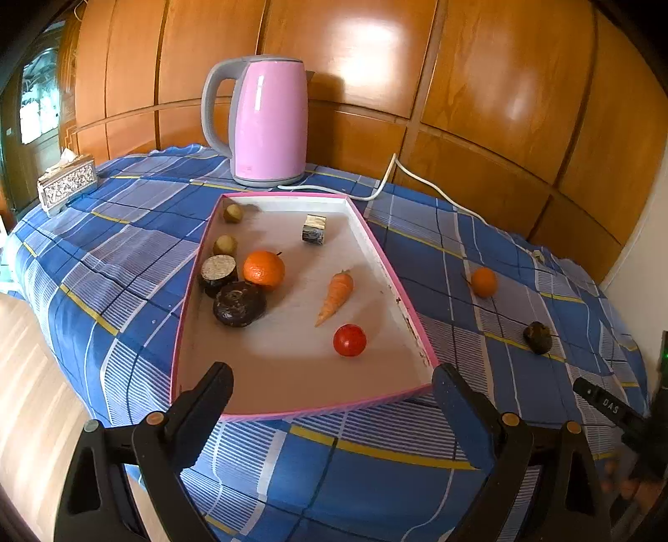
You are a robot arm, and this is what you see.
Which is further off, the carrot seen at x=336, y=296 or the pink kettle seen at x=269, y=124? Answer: the pink kettle
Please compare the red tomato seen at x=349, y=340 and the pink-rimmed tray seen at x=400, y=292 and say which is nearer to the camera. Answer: the red tomato
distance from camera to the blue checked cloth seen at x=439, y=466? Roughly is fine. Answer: approx. 14 cm
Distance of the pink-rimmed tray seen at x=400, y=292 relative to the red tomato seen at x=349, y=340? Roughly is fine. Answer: approx. 7 cm
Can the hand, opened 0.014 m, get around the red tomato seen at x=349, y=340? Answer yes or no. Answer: no
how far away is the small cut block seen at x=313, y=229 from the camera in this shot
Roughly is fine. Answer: approx. 28 cm
